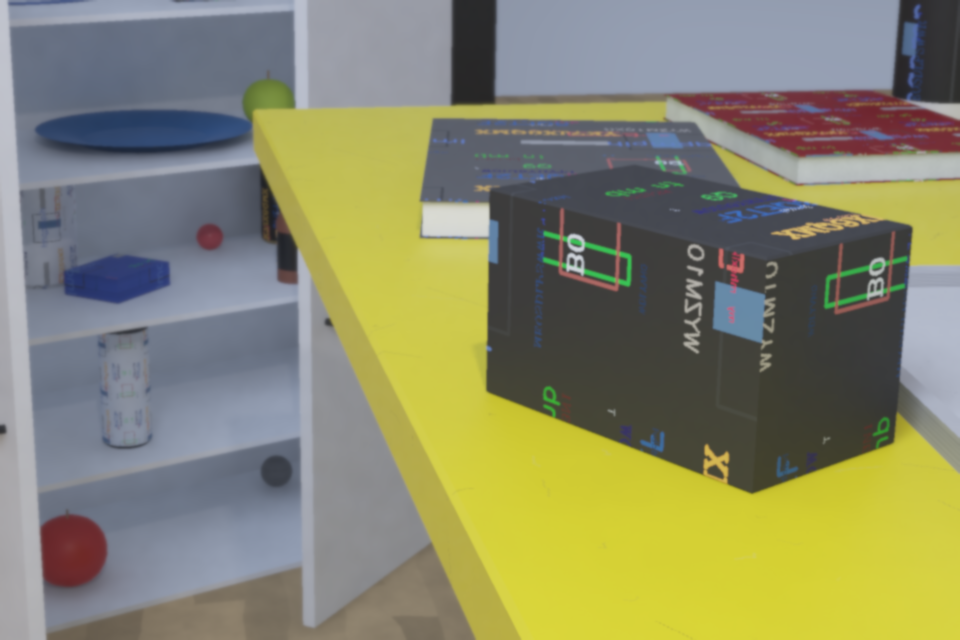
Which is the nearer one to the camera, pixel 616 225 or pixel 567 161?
pixel 616 225

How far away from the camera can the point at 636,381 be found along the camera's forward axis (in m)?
0.540

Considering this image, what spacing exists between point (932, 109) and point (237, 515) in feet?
3.850

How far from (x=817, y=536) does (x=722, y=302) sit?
0.074 m

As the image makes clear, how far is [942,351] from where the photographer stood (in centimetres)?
64.3

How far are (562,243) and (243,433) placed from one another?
1386mm

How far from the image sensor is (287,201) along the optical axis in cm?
95.5

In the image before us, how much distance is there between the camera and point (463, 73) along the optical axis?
306.5cm

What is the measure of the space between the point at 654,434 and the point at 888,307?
0.082 m

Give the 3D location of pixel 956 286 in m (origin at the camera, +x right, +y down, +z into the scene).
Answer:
(0.202, -0.014, 0.732)

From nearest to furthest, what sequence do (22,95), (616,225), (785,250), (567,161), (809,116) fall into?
(785,250)
(616,225)
(567,161)
(809,116)
(22,95)

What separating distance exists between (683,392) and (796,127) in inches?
21.07

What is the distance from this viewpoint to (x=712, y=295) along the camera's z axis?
0.509 meters

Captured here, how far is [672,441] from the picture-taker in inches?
20.95

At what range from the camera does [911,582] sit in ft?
1.490

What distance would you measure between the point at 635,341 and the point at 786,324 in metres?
0.053

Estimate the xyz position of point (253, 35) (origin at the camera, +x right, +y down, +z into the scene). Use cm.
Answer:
(-27.1, -34.1, 207.3)

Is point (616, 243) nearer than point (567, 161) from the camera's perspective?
Yes

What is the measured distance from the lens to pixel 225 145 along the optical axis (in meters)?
1.862

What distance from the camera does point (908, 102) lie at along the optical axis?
1125mm

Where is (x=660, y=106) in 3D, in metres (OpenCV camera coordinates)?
(0.125, -0.148, 1.199)

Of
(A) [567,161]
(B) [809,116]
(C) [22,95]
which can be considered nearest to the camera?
(A) [567,161]

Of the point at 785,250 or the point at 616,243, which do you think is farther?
the point at 616,243
